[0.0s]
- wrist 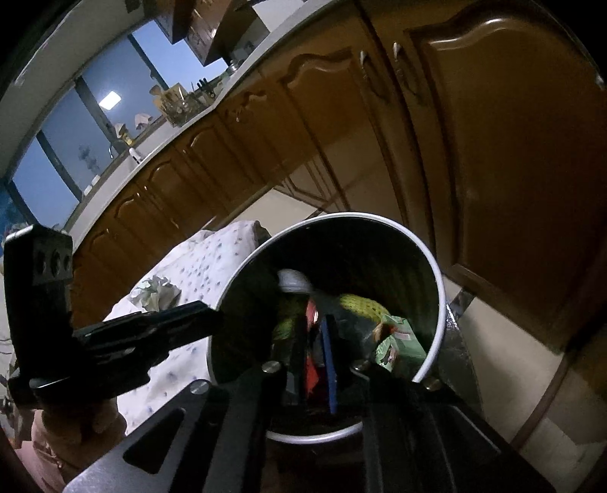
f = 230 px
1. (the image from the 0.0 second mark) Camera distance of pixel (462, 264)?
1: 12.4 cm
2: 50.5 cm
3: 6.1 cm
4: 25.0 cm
2
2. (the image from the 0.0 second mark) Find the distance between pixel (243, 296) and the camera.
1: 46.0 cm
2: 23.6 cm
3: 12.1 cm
2
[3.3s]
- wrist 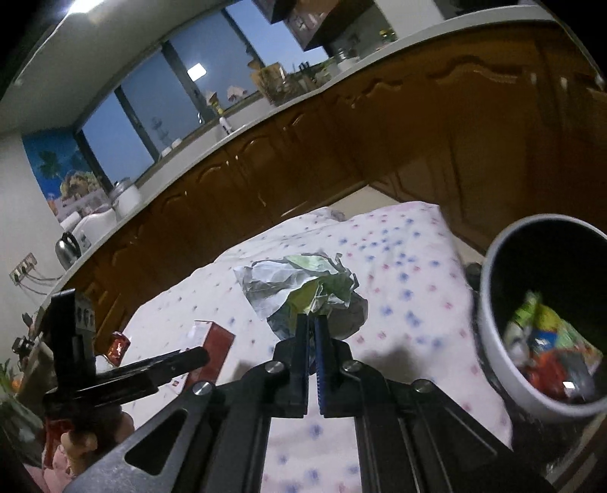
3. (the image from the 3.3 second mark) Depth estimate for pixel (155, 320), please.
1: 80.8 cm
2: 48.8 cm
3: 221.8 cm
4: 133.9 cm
2
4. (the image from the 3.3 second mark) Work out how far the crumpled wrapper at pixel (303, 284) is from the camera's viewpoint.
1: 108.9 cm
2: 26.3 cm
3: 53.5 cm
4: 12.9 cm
4
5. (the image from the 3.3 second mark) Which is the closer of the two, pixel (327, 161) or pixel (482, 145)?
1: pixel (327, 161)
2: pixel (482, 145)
2
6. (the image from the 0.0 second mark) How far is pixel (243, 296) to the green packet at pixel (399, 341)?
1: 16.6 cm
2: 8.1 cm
1
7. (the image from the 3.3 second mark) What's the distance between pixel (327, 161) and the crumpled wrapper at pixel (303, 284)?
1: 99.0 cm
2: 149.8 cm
2
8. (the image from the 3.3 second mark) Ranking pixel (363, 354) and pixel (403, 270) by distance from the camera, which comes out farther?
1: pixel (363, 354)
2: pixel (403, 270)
2
